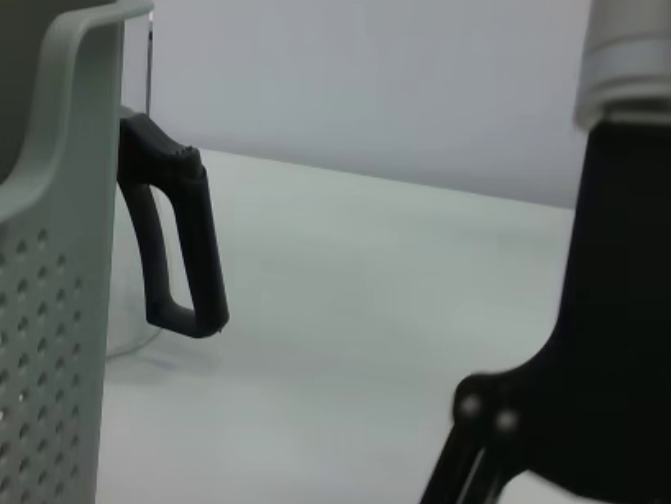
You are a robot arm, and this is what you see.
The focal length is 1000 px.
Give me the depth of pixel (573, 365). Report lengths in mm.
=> 275 millimetres
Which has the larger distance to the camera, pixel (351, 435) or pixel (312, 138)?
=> Pixel (312, 138)
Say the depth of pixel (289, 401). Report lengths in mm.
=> 477 millimetres
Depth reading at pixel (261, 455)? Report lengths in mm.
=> 429 millimetres
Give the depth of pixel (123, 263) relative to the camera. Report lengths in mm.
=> 615 millimetres
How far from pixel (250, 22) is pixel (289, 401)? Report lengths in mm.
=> 469 millimetres
